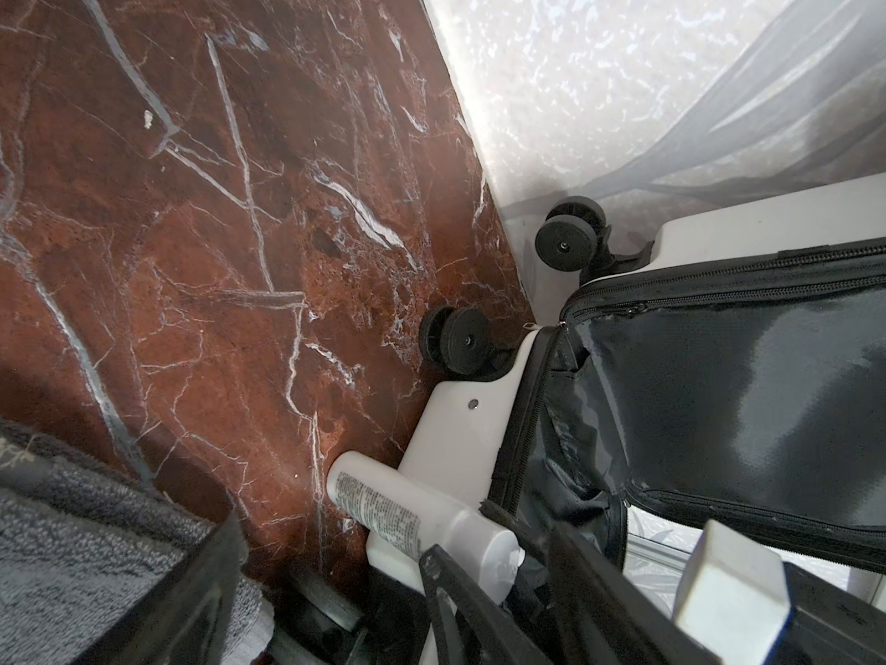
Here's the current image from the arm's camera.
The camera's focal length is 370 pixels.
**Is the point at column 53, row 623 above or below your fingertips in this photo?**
below

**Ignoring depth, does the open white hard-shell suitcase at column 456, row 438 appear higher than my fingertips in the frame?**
yes

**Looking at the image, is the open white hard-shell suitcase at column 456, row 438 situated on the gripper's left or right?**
right

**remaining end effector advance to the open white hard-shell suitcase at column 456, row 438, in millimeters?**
around 170 mm

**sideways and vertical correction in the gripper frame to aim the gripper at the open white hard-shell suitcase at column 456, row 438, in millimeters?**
right: 54 mm, down: 118 mm

